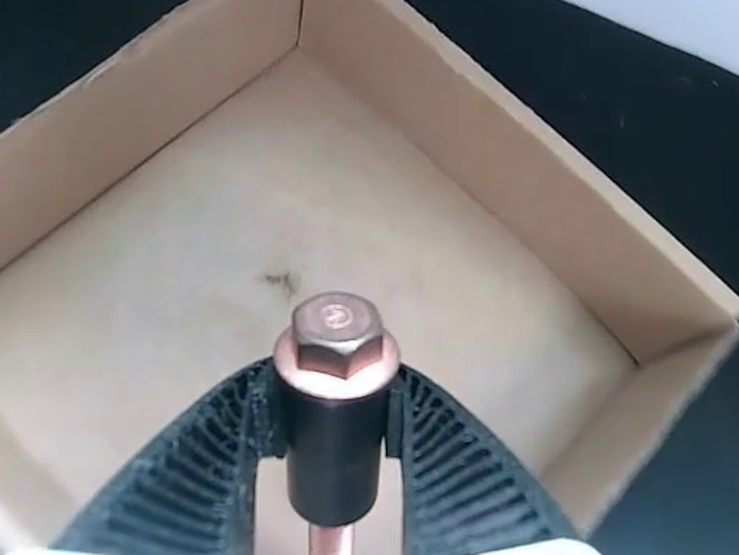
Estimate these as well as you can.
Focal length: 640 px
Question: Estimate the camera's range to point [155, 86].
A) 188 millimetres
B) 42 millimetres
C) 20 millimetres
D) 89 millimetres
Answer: A)

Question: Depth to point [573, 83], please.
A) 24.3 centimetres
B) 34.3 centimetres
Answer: A)

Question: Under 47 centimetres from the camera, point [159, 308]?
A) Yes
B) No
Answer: A)

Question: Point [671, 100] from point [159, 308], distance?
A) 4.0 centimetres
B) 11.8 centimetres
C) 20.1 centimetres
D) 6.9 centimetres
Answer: C)

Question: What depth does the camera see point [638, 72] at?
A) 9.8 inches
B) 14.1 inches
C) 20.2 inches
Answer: A)

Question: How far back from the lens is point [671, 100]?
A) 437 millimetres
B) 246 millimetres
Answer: B)

